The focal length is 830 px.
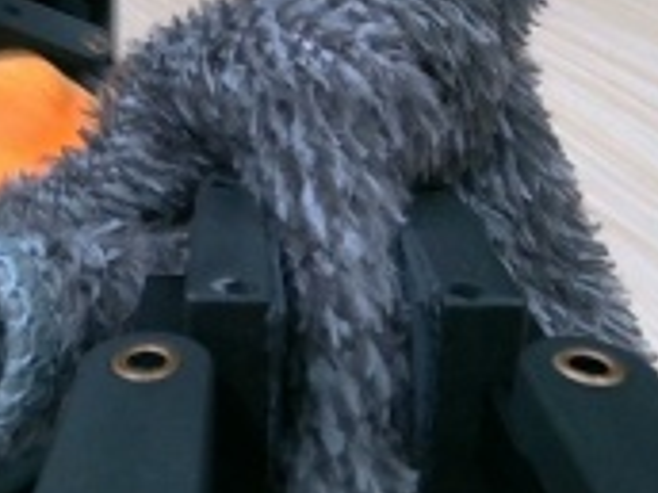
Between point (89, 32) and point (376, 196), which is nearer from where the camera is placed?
point (376, 196)

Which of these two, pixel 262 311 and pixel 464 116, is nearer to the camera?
pixel 262 311

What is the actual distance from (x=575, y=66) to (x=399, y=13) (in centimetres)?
31.0

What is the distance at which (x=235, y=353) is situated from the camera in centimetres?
7.4

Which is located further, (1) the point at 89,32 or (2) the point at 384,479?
(1) the point at 89,32

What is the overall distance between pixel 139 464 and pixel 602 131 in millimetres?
316

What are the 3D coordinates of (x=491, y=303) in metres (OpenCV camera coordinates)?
(0.014, 0.005, 0.075)

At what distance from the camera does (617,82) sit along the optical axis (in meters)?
0.37

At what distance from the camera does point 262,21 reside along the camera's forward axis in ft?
0.31

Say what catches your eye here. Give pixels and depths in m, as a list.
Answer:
- grey sock [346,93]: 0.087 m

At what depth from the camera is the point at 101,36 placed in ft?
0.68

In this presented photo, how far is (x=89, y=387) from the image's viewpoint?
0.07 m

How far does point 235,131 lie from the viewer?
9.0cm

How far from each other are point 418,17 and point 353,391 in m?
0.04

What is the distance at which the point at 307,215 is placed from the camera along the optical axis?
0.276ft

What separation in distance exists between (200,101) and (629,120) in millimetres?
292

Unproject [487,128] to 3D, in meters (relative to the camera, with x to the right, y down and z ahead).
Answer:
(0.018, -0.014, 0.097)

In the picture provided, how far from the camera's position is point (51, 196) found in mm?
92
